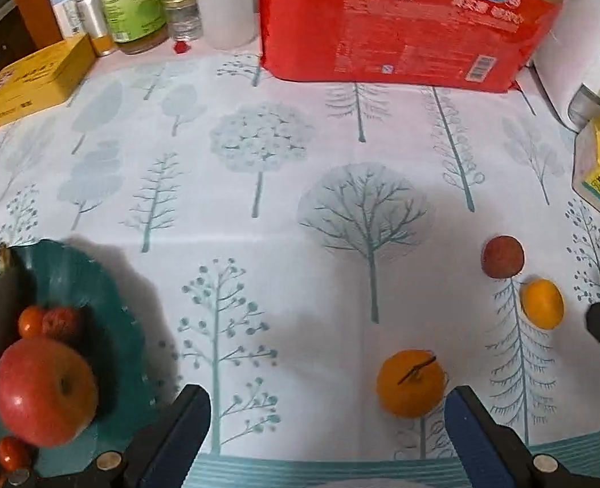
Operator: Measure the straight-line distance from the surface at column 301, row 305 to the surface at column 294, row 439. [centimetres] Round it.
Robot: 8 centimetres
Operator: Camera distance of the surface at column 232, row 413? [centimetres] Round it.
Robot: 19 centimetres
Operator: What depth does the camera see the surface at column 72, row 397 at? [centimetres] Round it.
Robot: 15 centimetres
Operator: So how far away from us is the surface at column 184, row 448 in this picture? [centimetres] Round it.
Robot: 8 centimetres
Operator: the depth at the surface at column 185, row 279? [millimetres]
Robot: 229 millimetres
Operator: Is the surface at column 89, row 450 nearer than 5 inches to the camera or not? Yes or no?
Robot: no
